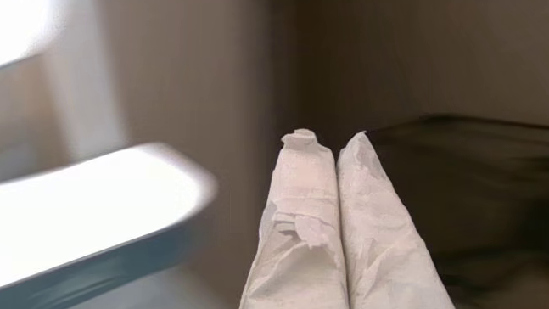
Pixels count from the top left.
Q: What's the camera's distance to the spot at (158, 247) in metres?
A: Approx. 0.631 metres.
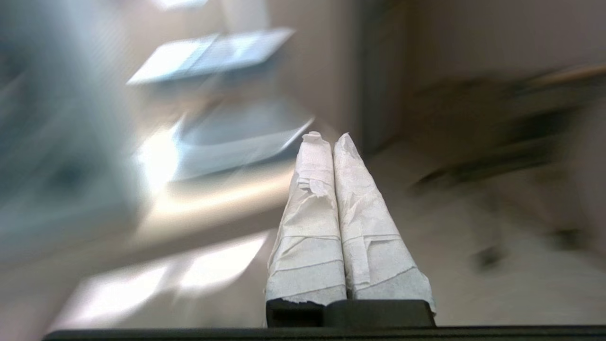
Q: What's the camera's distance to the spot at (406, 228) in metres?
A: Approx. 1.770 metres.
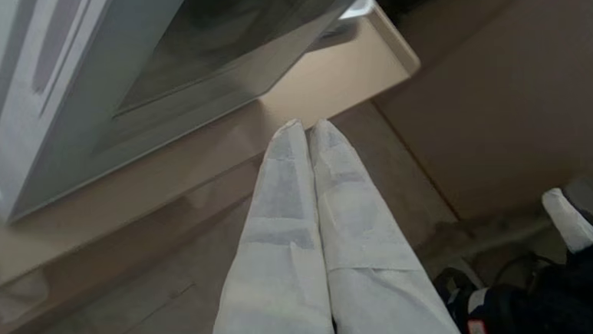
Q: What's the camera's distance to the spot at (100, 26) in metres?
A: Approx. 0.227 metres.
